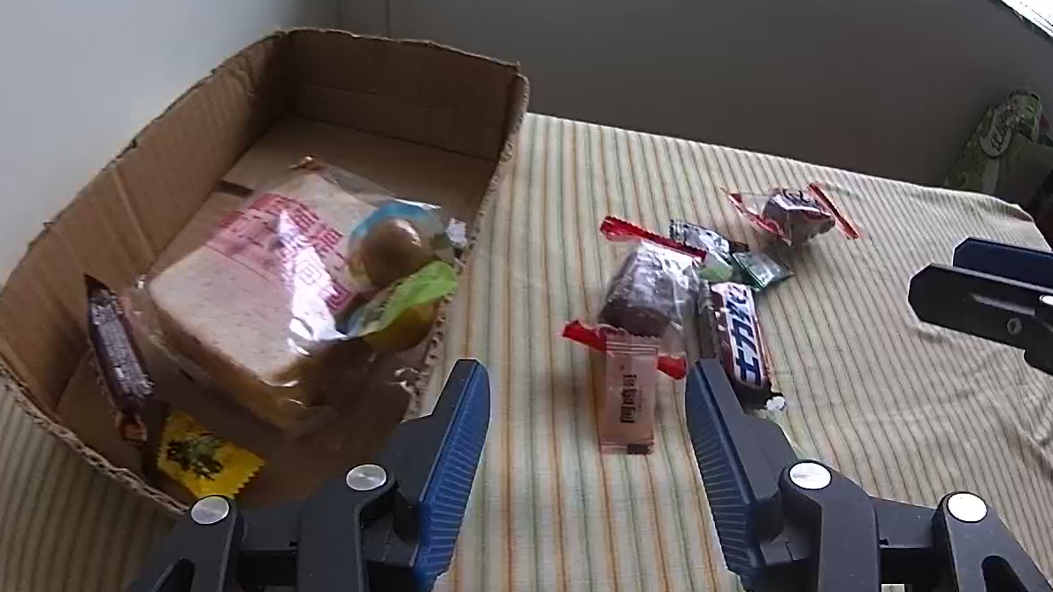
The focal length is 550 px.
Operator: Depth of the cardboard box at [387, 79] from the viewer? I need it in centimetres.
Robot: Approx. 29.9 centimetres
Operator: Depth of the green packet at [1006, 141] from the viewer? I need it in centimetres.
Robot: Approx. 76.9 centimetres
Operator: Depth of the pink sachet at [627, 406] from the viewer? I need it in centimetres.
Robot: Approx. 21.1 centimetres
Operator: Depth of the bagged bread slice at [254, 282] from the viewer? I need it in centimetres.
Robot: Approx. 17.6 centimetres
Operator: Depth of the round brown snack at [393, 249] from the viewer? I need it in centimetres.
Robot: Approx. 18.6 centimetres
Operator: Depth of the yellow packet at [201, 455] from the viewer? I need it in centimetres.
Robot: Approx. 14.3 centimetres
